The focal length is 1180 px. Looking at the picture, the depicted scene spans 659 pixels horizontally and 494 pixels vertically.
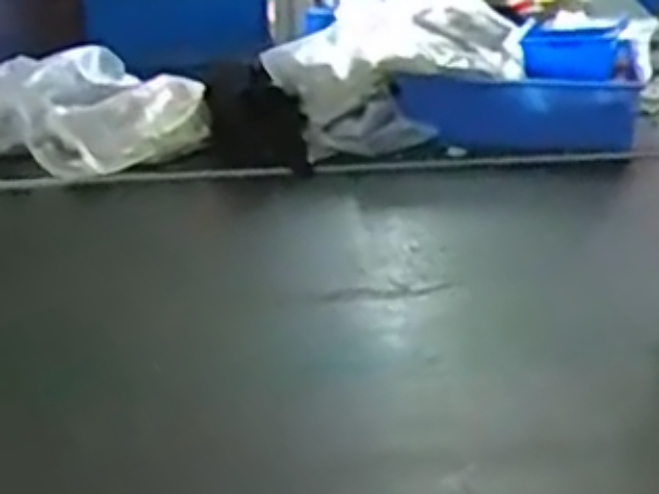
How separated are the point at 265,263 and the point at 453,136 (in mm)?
351

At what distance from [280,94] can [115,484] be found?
588mm

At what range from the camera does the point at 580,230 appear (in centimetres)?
129.2

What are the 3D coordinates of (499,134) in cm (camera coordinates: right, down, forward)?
(20.5, -13.5, 142.1)

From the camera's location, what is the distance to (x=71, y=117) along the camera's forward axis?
1.463 metres

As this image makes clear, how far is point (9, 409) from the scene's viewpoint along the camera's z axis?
1.075 m

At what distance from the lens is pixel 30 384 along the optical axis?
1077 mm

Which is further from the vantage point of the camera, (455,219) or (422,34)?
(422,34)

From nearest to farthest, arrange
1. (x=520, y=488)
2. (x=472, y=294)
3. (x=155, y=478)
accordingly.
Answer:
(x=520, y=488) → (x=155, y=478) → (x=472, y=294)

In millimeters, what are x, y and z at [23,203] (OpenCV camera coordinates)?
(-364, -52, 1422)

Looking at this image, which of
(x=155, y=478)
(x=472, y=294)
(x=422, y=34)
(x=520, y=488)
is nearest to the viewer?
(x=520, y=488)

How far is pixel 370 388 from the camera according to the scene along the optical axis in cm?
101.4

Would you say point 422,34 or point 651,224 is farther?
point 422,34

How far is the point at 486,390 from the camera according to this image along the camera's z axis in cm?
96.4

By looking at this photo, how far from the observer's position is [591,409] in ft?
3.190

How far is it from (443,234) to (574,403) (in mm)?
357

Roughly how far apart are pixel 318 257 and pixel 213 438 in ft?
0.750

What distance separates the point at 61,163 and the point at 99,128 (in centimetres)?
6.4

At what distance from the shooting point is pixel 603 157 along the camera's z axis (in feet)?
4.630

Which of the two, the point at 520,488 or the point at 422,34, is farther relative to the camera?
the point at 422,34

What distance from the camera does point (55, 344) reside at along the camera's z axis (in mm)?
1105

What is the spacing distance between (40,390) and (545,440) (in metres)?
0.464

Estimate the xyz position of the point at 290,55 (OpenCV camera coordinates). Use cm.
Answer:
(-4.8, -24.0, 149.5)
